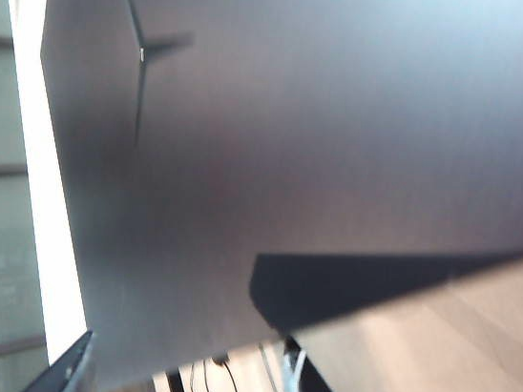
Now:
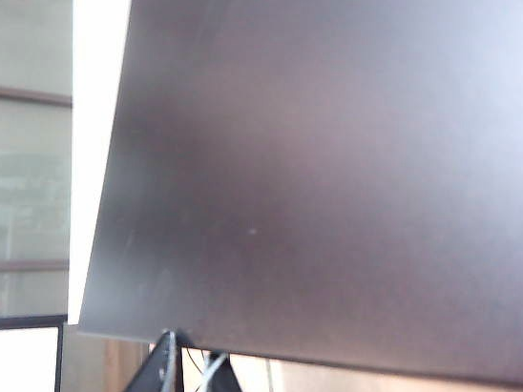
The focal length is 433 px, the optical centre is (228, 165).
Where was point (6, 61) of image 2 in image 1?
out of view
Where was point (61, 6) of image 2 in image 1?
[13, 78]
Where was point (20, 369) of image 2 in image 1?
out of view
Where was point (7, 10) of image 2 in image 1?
out of view
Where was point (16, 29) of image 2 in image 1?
out of view
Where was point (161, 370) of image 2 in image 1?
on the gripper
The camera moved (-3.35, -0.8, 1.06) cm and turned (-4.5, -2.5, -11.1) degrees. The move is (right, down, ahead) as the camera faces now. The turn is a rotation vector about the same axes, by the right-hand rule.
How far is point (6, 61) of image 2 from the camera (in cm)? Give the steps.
Match in image 1: out of view, so can't triangulate
Estimated depth ≈ 227.4 cm
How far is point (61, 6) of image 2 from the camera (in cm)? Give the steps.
Match in image 1: (13, 78)
Lens distortion: small
With the camera's turn undone = (13, 78) rotated by (4.5, 2.5, 11.1) degrees = (55, 6)
Parallax in x = 55 − 61 = -6 px, too small to triangulate
Estimated depth ≈ 248.9 cm
